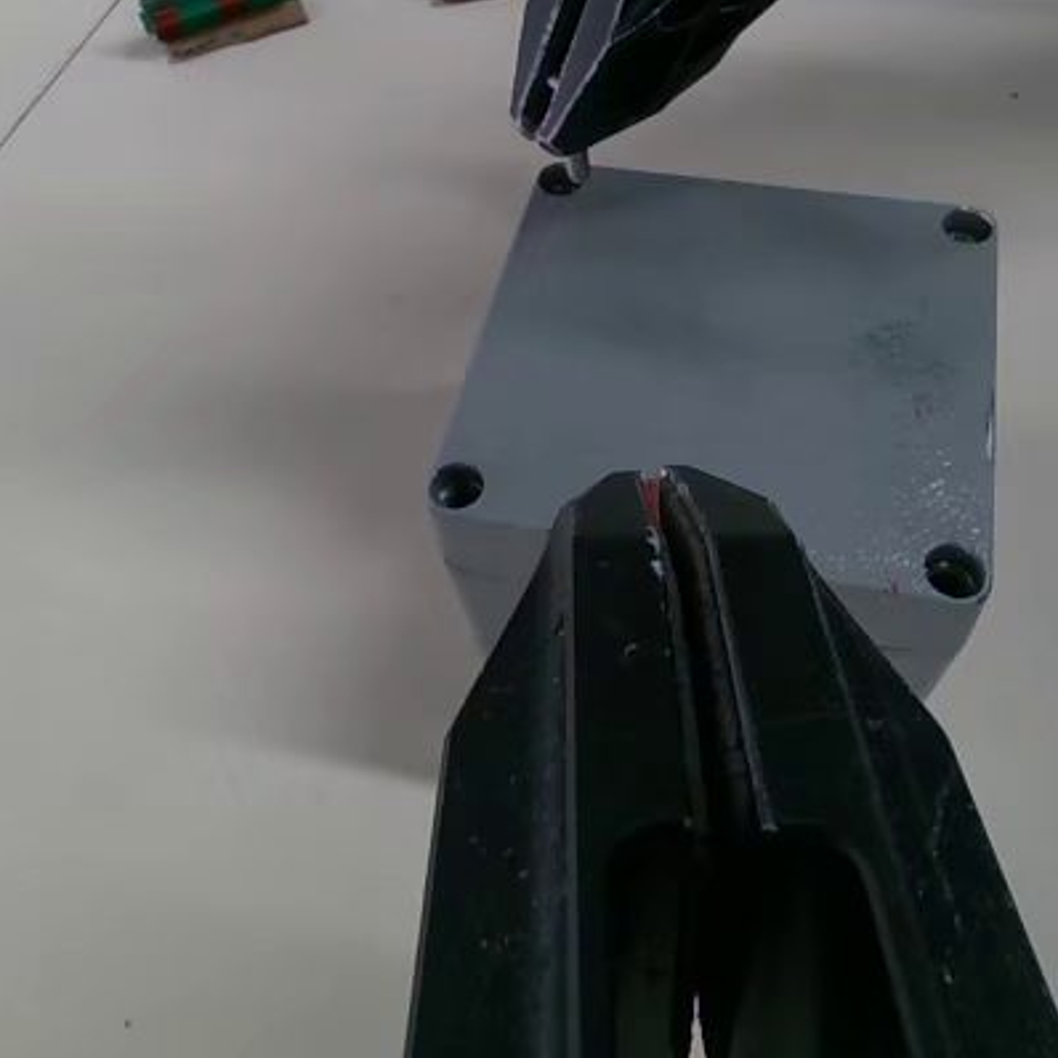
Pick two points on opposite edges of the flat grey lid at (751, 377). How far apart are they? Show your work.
Physical span: about 7.4 cm
Endpoints: (478, 344), (992, 408)
Span in pixels = sqrt((992 - 478)^2 + (408 - 344)^2) = 518 px
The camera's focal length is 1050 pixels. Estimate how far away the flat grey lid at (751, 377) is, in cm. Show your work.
Depth = focal length * physical span / span in pixels = 1050 * 7.4 / 518 = 15.0 cm
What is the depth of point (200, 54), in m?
0.312
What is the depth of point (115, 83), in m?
0.308
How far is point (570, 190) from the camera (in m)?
0.167
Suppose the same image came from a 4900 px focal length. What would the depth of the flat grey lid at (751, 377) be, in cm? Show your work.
Depth = focal length * physical span / span in pixels = 4900 * 7.4 / 518 = 70.0 cm
